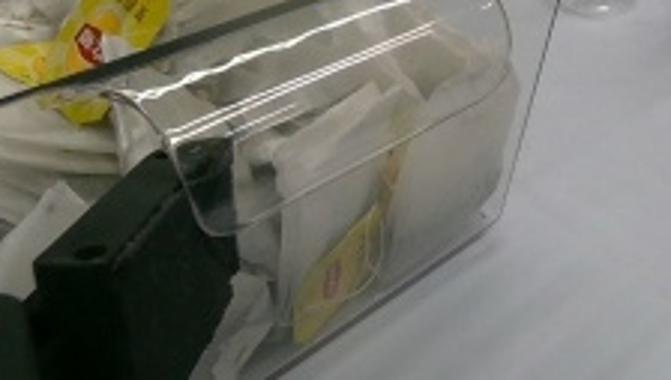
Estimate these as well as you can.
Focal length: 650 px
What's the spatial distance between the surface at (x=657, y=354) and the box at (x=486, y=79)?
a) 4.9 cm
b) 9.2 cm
b
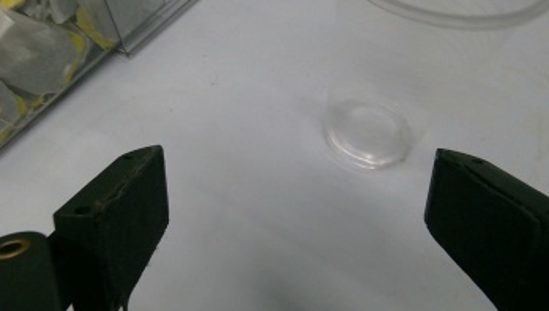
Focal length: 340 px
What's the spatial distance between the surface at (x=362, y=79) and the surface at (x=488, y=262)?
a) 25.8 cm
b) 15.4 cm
b
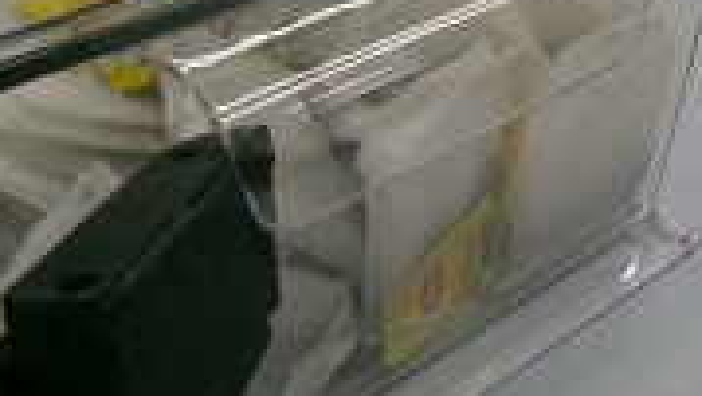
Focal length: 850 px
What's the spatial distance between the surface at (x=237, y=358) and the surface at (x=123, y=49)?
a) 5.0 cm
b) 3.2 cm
b
